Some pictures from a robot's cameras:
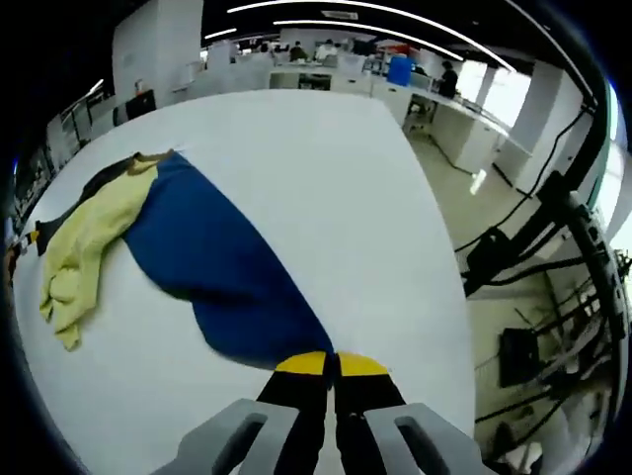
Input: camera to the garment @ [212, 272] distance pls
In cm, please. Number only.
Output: 16.2
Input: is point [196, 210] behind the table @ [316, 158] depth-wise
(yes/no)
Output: no
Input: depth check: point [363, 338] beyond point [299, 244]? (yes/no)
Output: no
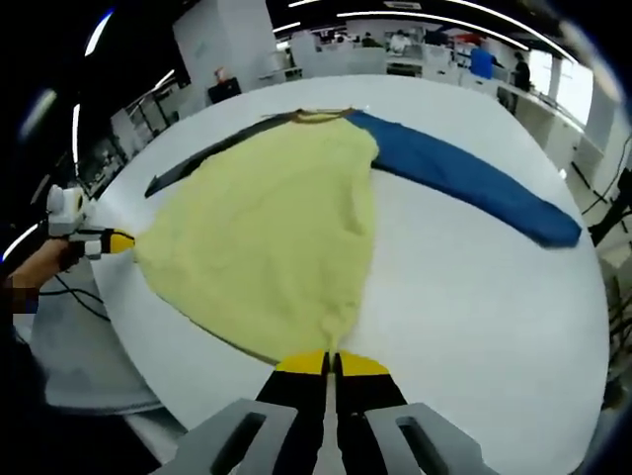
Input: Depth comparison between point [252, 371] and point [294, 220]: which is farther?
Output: point [294, 220]
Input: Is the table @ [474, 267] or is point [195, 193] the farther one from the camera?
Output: point [195, 193]
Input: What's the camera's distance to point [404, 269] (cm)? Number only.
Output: 15.6
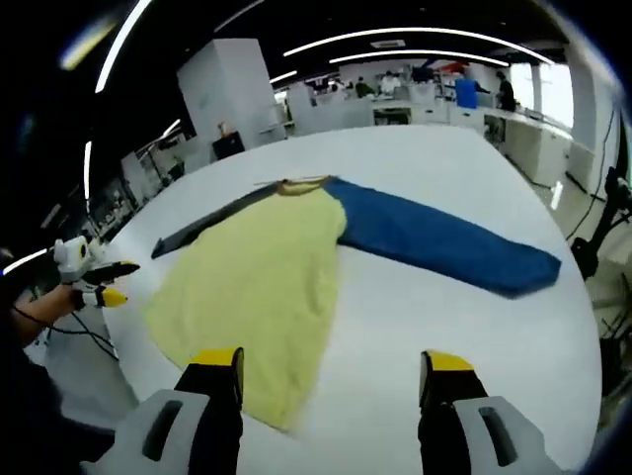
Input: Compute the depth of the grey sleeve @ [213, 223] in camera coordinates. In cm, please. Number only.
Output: 44.2
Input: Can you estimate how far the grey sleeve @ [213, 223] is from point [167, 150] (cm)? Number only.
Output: 567.7
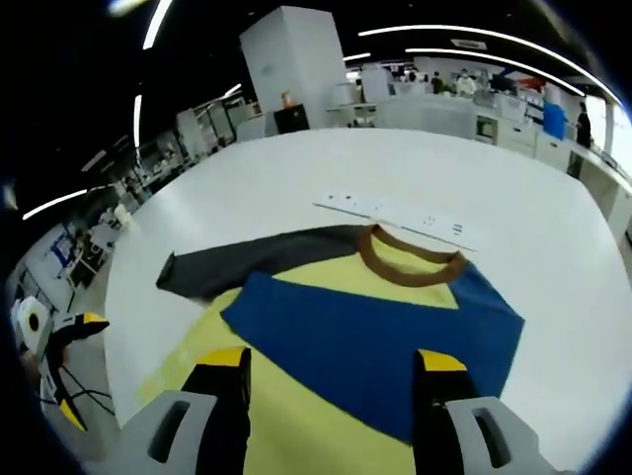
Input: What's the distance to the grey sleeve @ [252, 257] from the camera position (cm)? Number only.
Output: 30.1
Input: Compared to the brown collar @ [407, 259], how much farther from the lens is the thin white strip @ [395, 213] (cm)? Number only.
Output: 7.8
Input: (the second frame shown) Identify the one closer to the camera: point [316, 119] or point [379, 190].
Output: point [379, 190]
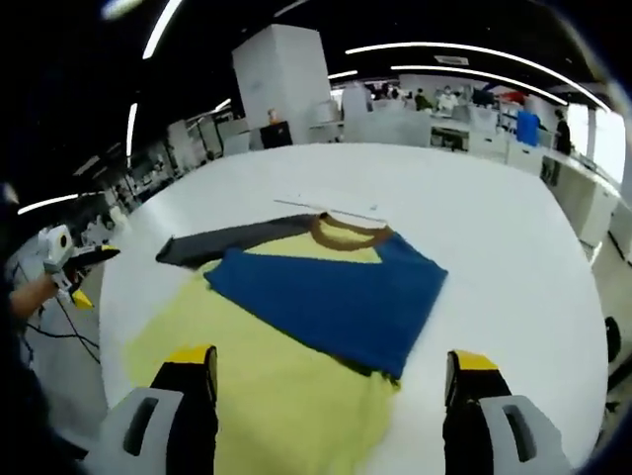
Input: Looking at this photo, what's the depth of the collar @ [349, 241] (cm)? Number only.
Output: 31.5
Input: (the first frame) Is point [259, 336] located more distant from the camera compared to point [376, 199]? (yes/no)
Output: no
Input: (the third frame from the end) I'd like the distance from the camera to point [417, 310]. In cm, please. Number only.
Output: 18.4
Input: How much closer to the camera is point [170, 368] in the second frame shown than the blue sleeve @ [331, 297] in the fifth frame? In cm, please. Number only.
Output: 10.5
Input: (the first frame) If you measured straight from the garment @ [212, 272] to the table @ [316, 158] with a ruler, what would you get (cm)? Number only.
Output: 22.5
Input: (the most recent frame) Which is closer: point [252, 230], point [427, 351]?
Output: point [427, 351]
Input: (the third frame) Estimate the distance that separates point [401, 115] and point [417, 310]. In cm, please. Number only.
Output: 404.1
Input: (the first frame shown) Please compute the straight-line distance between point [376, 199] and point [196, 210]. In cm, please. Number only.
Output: 21.7
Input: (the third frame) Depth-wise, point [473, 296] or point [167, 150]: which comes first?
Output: point [473, 296]
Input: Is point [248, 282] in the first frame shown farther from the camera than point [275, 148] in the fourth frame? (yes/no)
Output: no
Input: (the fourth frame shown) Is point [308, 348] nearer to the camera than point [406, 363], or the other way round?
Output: point [406, 363]
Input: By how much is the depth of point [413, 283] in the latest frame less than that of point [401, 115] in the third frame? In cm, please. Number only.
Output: 280.3
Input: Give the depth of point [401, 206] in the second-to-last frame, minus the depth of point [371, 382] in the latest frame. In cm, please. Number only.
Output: 17.2
